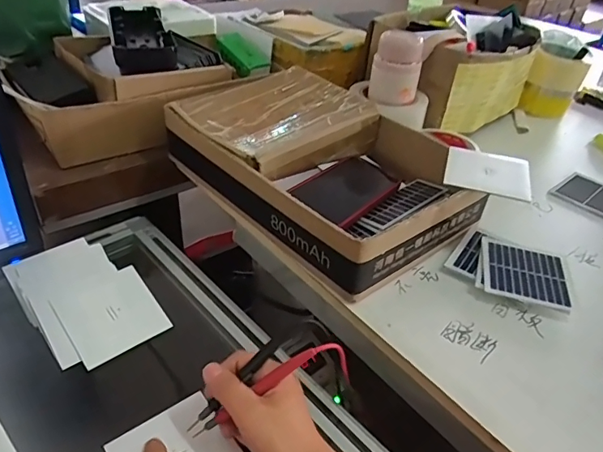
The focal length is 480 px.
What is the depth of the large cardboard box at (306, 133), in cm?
58.8
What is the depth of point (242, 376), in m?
0.39
